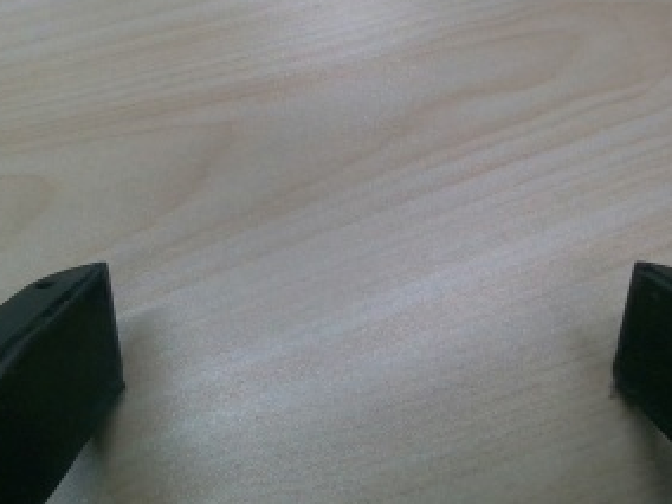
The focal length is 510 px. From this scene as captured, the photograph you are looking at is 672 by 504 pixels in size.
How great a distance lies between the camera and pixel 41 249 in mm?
129

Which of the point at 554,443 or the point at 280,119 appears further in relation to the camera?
the point at 280,119

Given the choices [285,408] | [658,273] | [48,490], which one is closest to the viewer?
[48,490]

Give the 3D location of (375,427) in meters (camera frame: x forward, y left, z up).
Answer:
(0.116, -0.009, -0.039)

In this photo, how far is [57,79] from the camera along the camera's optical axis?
0.152m

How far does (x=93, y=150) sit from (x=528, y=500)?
141 mm

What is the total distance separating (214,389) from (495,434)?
0.212 feet

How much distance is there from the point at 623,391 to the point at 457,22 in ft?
0.409

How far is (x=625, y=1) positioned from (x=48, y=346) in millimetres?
205

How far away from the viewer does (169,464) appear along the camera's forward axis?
110 mm

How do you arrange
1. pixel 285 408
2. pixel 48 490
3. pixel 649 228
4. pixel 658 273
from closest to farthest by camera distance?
pixel 48 490 → pixel 658 273 → pixel 285 408 → pixel 649 228

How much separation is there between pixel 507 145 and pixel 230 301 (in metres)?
0.091

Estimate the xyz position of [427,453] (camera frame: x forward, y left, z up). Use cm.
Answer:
(11.4, -2.0, -4.4)

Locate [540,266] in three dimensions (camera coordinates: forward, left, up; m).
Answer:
(0.135, -0.053, -0.004)

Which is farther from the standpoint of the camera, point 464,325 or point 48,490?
point 464,325

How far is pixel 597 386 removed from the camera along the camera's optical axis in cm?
12.1

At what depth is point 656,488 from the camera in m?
0.103

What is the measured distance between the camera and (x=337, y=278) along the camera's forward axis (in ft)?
0.428

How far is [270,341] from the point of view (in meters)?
0.122

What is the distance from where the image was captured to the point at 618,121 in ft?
0.516

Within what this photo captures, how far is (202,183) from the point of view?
140 mm

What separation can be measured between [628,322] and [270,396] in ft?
0.246

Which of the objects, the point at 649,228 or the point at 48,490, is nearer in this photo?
the point at 48,490
